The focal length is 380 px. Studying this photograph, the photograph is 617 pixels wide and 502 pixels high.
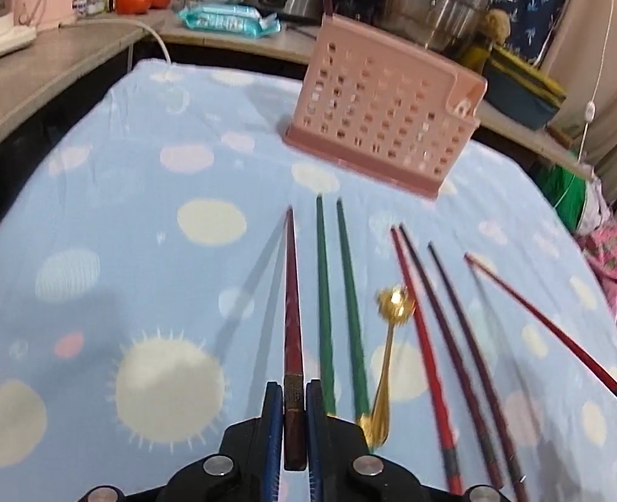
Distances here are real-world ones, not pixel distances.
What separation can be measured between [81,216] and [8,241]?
0.202 ft

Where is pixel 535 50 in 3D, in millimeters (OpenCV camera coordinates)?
(755, -691, 968)

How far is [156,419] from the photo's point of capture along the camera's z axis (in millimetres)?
169

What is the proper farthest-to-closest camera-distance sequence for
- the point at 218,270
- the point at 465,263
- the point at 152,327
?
the point at 465,263 → the point at 218,270 → the point at 152,327

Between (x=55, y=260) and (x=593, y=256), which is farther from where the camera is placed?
(x=593, y=256)

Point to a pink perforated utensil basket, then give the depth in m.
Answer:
[379,122], 0.365 m

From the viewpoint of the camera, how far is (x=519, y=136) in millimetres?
737

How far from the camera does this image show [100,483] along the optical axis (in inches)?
5.36

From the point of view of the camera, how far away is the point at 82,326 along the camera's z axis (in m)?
0.190

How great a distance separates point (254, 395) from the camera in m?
0.197

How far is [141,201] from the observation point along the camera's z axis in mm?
274

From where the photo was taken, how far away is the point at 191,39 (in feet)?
1.977

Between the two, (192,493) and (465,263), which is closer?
(192,493)

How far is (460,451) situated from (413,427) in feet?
0.128

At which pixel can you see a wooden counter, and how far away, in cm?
[4,98], 27.3 cm

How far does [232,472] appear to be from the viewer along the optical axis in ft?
0.211

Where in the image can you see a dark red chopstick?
(291,313)

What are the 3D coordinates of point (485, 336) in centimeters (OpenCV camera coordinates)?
(14.7, 6.7, 28.2)

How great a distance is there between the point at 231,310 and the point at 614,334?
0.465 m

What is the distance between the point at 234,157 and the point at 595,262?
1.097 metres

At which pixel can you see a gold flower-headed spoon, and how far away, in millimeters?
[385,362], 238 millimeters
